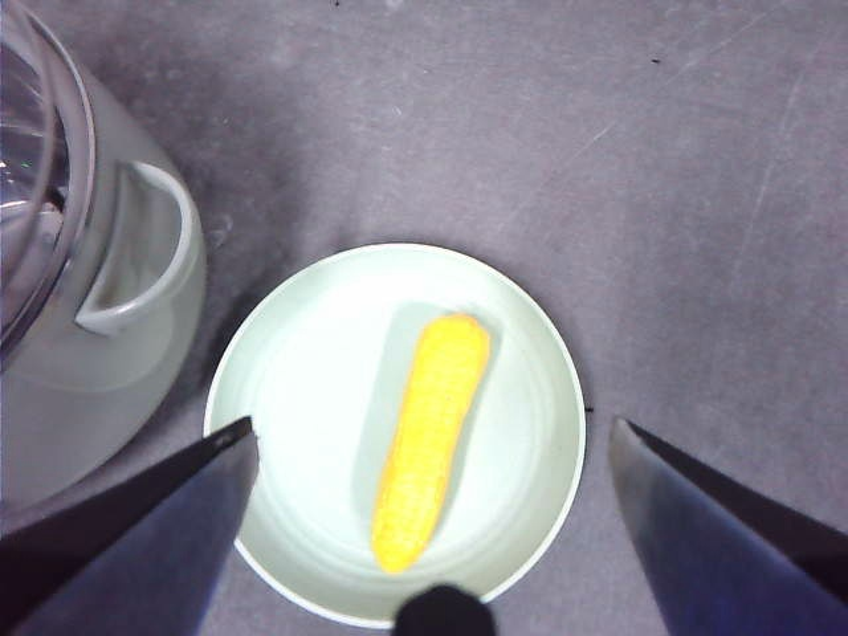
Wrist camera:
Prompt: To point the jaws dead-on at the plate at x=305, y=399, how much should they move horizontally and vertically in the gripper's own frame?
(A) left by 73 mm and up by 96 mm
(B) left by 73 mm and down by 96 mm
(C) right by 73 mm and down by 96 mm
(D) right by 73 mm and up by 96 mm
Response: B

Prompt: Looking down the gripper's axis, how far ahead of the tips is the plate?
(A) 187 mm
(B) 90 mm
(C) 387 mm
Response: A

